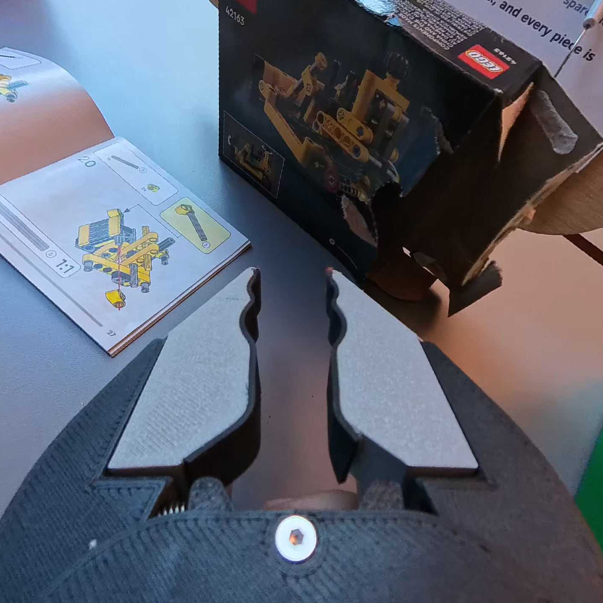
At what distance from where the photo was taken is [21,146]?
0.192 m

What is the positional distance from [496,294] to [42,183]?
298mm

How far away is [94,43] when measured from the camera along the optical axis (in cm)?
27.6

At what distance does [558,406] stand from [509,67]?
0.189 metres

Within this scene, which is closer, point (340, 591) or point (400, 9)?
point (340, 591)

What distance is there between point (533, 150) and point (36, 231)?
0.234 metres

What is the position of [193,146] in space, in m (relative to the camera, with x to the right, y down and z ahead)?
(-0.078, -0.112, 0.245)

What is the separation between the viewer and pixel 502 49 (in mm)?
130

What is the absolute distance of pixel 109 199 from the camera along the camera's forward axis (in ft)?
0.649

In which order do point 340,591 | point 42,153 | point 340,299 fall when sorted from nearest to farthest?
point 340,591 → point 340,299 → point 42,153

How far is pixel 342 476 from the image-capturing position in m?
0.133

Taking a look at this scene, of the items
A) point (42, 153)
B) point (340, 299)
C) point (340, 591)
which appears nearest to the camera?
point (340, 591)

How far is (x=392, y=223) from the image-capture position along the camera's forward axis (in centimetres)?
18.1

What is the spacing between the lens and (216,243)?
20.4 cm

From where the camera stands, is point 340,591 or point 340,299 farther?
point 340,299

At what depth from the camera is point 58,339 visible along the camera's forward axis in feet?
0.512

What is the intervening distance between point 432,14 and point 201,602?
18.2 cm

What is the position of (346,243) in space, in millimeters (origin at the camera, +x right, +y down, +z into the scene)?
(27, -35, 208)

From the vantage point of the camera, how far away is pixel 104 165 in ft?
0.681

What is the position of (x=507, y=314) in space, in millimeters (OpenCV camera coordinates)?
(144, 9, 240)

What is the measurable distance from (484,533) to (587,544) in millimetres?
16

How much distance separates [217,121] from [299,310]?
0.173 m
